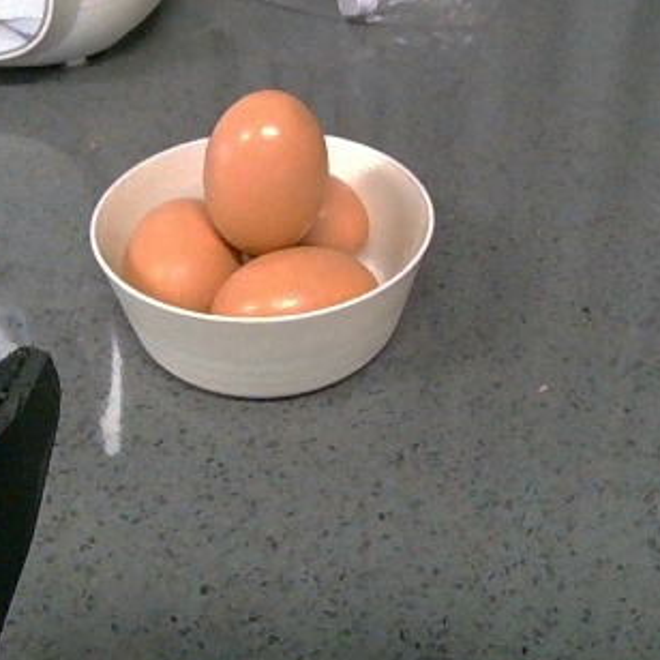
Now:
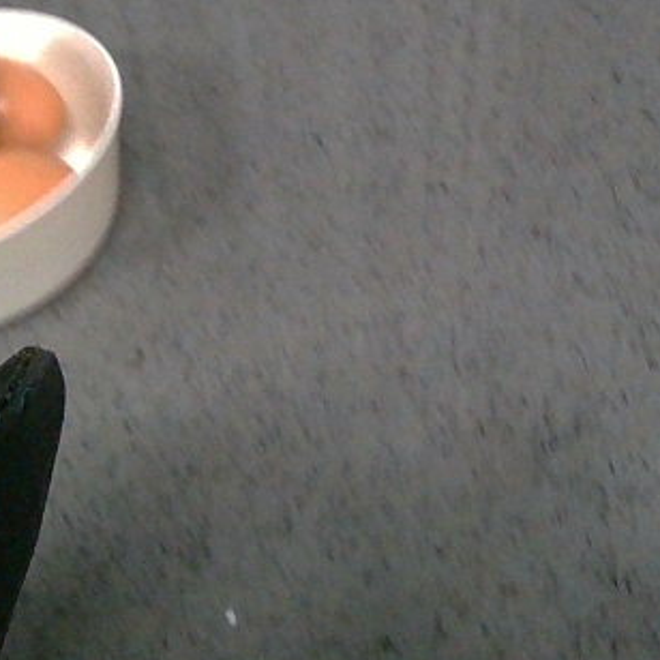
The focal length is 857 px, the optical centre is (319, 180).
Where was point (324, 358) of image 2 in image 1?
[574, 508]
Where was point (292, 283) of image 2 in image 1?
[549, 432]
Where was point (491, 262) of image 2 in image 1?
out of view
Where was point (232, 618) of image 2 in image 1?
out of view
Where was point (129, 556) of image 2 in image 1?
[371, 631]
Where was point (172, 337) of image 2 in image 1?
[431, 449]
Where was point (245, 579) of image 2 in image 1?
out of view
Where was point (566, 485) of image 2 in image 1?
out of view
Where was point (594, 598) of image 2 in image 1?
out of view
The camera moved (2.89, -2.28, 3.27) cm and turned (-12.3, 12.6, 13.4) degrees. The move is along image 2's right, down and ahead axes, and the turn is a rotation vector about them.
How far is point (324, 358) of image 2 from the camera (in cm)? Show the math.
Match in image 1: (574, 508)
Lens distortion: small
Corrected for the turn = (574, 508) rotated by (12.3, -12.6, -13.4) degrees = (414, 262)
Parallax in y = 262 − 358 = -96 px
Pixels from centre = 262 − 180 = 82 px
Depth = (focal length × move down − pixels from centre × move ahead) ÷ parallax = (857 × (-2.28) − 82 × 3.27) ÷ (-96) = (-1953.96 − 268.14) ÷ (-96) = -2222.1 ÷ (-96) = 23.1 cm
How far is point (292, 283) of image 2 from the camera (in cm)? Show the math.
Match in image 1: (549, 432)
Lens distortion: small
Corrected for the turn = (549, 432) rotated by (12.3, -12.6, -13.4) degrees = (379, 202)
Parallax in x = 379 − 292 = 87 px
Pixels from centre = 379 − 319 = 60 px
Depth = (focal length × move right − pixels from centre × move ahead) ÷ parallax = (857 × 2.89 − 60 × 3.27) ÷ 87 = (2476.73 − 196.2) ÷ 87 = 2280.53 ÷ 87 = 26.2 cm
